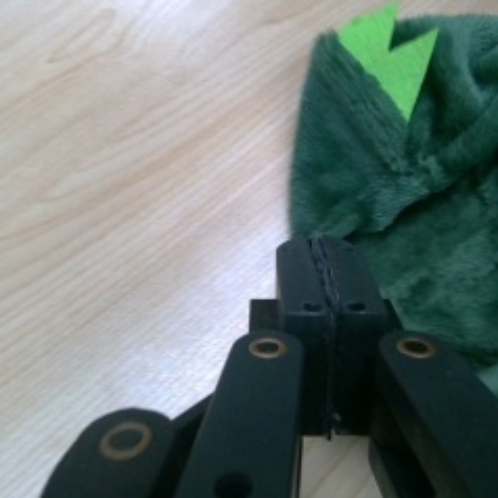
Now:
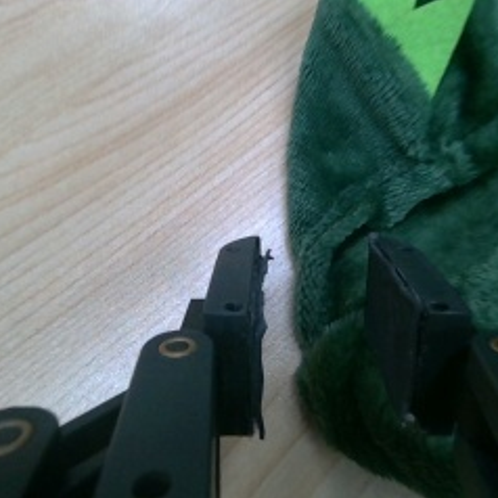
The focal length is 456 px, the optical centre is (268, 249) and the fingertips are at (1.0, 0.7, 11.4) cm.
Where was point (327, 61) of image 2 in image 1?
[321, 98]
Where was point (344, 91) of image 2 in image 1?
[337, 121]
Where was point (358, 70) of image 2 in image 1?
[347, 103]
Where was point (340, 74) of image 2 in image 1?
[332, 107]
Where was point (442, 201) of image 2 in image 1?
[416, 213]
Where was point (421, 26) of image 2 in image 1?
[395, 65]
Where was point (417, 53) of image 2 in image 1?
[393, 87]
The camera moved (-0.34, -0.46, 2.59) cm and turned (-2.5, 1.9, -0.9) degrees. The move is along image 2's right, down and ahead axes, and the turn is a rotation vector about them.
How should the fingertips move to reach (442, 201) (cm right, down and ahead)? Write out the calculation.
Match in image 1: (416, 213)
Lens distortion: small
With the camera's turn undone = (416, 213) rotated by (2.5, -1.9, 0.9) degrees = (401, 196)
Parallax in x = 401 - 442 = -41 px
Pixels from centre = 401 - 268 = 133 px
Depth = (focal length × move right - pixels from centre × move ahead) / parallax = (456 × (-0.34) - 133 × 2.59) / (-41) = (-155.04 - 344.47) / (-41) = -499.51 / (-41) = 12.2 cm
Right of the camera = (x - centre x) × depth / focal length = (442 - 268) × 12.2 / 456 = 4.7 cm
Down from the camera = (y - centre y) × depth / focal length = (201 - 249) × 12.2 / 456 = -1.3 cm
Offset = (right, down, depth) - fingertips = (4.7, -1.3, 12.2) - (1.0, 0.7, 11.4) = (3.7, -2.0, 0.8) cm
Between the fingers? maybe
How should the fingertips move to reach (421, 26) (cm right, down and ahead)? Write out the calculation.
Match in image 1: (395, 65)
Lens distortion: small
With the camera's turn undone = (395, 65) rotated by (2.5, -1.9, 0.9) degrees = (384, 45)
Parallax in x = 384 - 421 = -37 px
Pixels from centre = 384 - 268 = 116 px
Depth = (focal length × move right - pixels from centre × move ahead) / parallax = (456 × (-0.34) - 116 × 2.59) / (-37) = (-155.04 - 300.44) / (-37) = -455.48 / (-37) = 12.3 cm
Right of the camera = (x - centre x) × depth / focal length = (421 - 268) × 12.3 / 456 = 4.1 cm
Down from the camera = (y - centre y) × depth / focal length = (26 - 249) × 12.3 / 456 = -6.0 cm
Offset = (right, down, depth) - fingertips = (4.1, -6.0, 12.3) - (1.0, 0.7, 11.4) = (3.1, -6.7, 0.9) cm
Between the fingers? no
